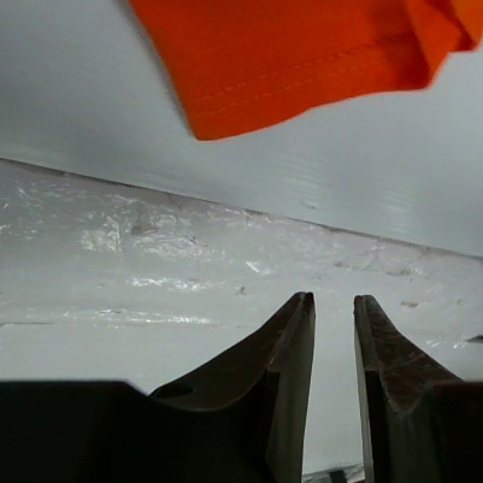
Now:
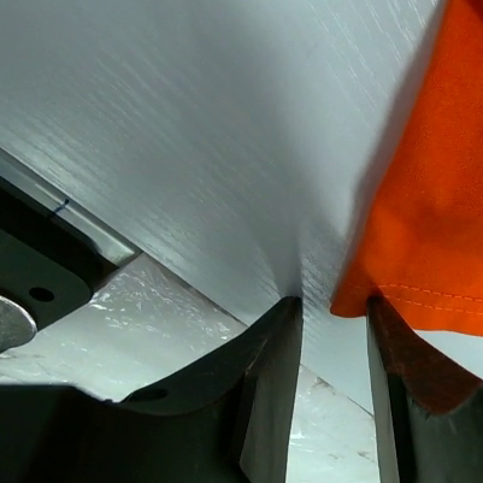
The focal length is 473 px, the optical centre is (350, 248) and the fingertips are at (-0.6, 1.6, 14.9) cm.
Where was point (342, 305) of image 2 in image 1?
[200, 125]
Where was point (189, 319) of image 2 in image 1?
[86, 203]
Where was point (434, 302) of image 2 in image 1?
[280, 84]
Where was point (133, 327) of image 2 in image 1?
[44, 232]
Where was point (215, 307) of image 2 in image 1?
[99, 181]
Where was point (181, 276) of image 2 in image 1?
[49, 166]
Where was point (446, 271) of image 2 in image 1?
[266, 43]
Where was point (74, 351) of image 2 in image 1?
[24, 275]
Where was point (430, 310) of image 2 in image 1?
[283, 94]
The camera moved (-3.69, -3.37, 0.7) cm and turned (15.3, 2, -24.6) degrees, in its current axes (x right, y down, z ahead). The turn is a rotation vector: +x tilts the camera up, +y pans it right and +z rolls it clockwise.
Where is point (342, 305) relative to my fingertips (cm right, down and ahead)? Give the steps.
In image 1: (200, 125)
Lens distortion: small
With the camera's turn undone = (200, 125) rotated by (-15.3, -2, 24.6) degrees = (226, 198)
Parallax in x = 226 - 342 = -116 px
Pixels from centre = 226 - 350 = -124 px
Depth = (focal length * move right - pixels from centre * move ahead) / parallax = (473 * (-3.69) - (-124) * 0.7) / (-116) = (-1745.37 - (-86.8)) / (-116) = -1658.57 / (-116) = 14.3 cm
Right of the camera = (x - centre x) * depth / focal length = (342 - 350) * 14.3 / 473 = -0.2 cm
Down from the camera = (y - centre y) * depth / focal length = (305 - 248) * 14.3 / 473 = 1.7 cm
From the fingertips = (right, down, depth) - fingertips = (-0.2, 1.7, 14.3) - (-0.6, 1.6, 14.9) = (0.4, 0.1, -0.6) cm
Between the fingers? yes
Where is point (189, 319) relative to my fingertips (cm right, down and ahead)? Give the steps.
In image 1: (86, 203)
Lens distortion: small
With the camera's turn undone = (86, 203) rotated by (-15.3, -2, 24.6) degrees = (86, 216)
Parallax in x = 86 - 189 = -103 px
Pixels from centre = 86 - 350 = -264 px
Depth = (focal length * move right - pixels from centre * move ahead) / parallax = (473 * (-3.69) - (-264) * 0.7) / (-103) = (-1745.37 - (-184.8)) / (-103) = -1560.57 / (-103) = 15.2 cm
Right of the camera = (x - centre x) * depth / focal length = (189 - 350) * 15.2 / 473 = -5.2 cm
Down from the camera = (y - centre y) * depth / focal length = (319 - 248) * 15.2 / 473 = 2.3 cm
From the fingertips = (right, down, depth) - fingertips = (-5.2, 2.3, 15.2) - (-0.6, 1.6, 14.9) = (-4.6, 0.7, 0.3) cm
Between the fingers? maybe
